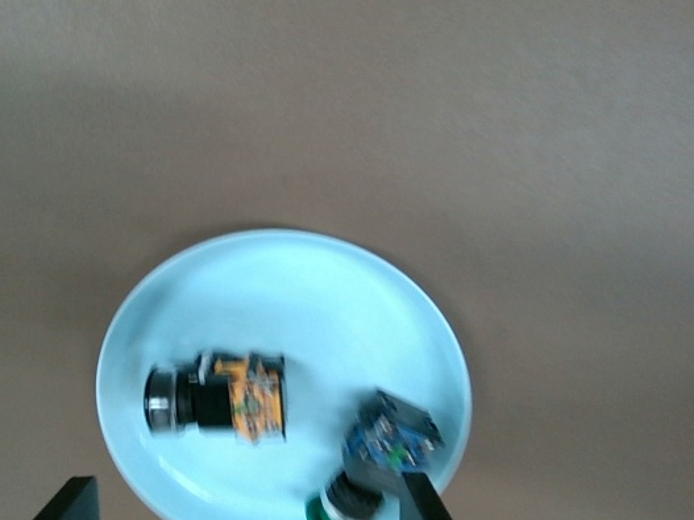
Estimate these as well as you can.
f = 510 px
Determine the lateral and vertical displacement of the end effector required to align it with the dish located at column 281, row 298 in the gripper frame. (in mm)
Right: 8 millimeters, up: 52 millimeters
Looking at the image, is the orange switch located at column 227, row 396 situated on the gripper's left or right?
Left
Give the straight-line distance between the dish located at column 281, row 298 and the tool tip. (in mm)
~103 millimeters
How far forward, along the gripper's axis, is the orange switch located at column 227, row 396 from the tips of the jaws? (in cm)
~7.4 centimeters
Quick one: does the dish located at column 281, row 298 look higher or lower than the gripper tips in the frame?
Higher
